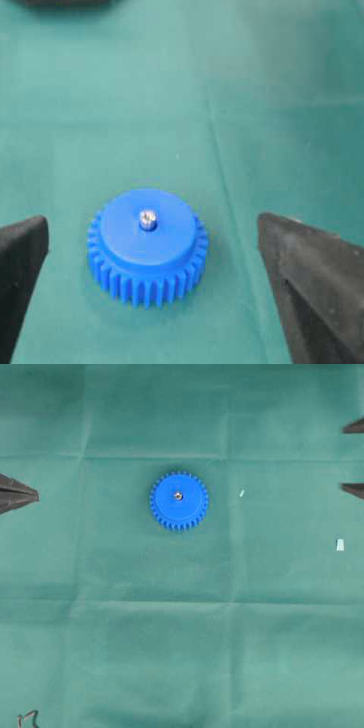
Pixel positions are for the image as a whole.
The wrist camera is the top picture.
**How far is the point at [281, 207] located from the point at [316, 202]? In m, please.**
The distance is about 0.032 metres.

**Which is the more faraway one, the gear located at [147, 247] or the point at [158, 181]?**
Looks like the point at [158, 181].

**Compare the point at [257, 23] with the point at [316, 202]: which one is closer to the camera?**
Going with the point at [316, 202].

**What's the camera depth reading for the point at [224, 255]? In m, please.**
The point at [224, 255] sits about 0.477 metres away.

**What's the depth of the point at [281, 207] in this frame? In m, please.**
About 0.511 metres.

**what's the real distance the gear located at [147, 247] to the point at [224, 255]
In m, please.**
Just about 0.075 metres.

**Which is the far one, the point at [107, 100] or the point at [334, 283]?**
I'd go with the point at [107, 100].

